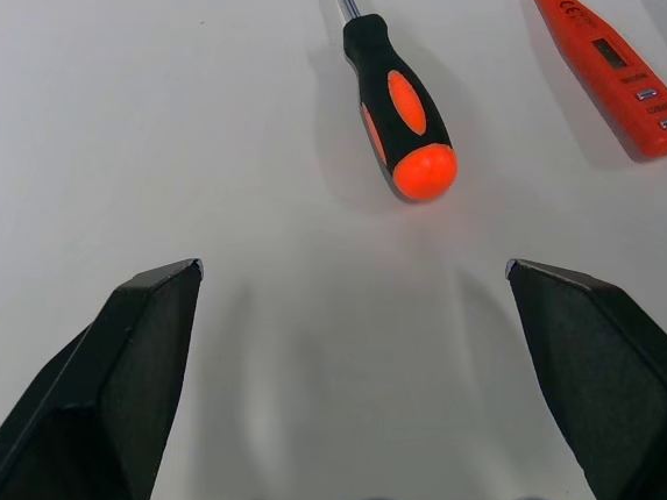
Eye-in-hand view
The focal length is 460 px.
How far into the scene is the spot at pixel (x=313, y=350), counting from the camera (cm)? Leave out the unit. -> 13.4
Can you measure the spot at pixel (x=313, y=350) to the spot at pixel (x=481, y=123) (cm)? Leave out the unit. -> 9.5
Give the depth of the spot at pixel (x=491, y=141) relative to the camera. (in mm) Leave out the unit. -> 155
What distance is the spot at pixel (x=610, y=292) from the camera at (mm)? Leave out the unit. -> 77
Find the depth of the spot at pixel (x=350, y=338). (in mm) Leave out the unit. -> 134
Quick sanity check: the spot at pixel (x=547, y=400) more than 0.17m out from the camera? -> no
